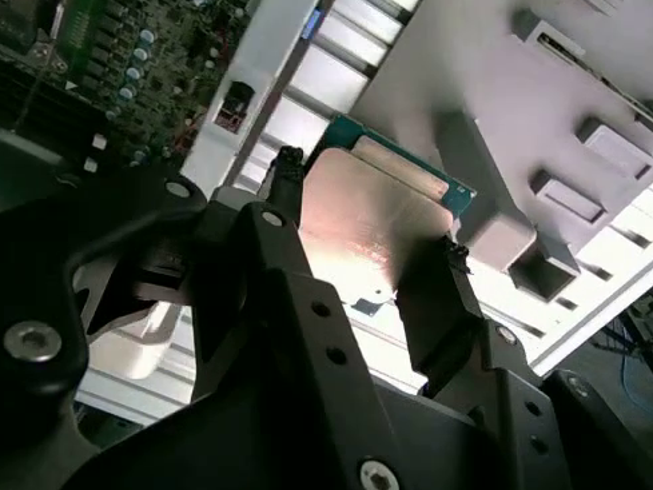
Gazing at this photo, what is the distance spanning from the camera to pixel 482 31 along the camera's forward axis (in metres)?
0.337

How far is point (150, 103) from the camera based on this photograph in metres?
0.355

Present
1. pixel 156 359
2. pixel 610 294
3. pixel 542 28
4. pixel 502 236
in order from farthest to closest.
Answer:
pixel 610 294 → pixel 542 28 → pixel 156 359 → pixel 502 236

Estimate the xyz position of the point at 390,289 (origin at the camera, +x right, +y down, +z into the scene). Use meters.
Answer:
(0.019, 0.013, 0.158)

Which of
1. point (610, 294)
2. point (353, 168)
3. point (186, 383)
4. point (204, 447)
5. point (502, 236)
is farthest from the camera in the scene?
point (186, 383)

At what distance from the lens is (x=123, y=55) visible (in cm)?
33.6

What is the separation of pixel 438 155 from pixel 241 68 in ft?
0.736

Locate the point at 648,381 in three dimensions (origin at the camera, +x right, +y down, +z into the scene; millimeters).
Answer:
(1051, 445, 1709)

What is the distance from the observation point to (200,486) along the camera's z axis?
0.060m

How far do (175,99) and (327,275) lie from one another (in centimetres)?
24.6

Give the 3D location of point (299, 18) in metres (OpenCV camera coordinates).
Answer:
(-0.009, -0.077, 0.181)

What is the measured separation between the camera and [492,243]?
0.849 feet

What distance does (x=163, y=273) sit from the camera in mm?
103

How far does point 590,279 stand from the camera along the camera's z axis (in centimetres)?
45.2

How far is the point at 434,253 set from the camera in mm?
150

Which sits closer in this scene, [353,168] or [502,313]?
[353,168]

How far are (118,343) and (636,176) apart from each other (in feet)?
1.180

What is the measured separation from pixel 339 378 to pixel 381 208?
0.075 meters

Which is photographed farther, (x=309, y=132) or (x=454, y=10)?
(x=309, y=132)

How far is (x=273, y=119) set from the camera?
0.381 m

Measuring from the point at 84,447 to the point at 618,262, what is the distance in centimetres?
46.6

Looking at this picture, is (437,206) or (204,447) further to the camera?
(437,206)

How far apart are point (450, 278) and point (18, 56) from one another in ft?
1.084
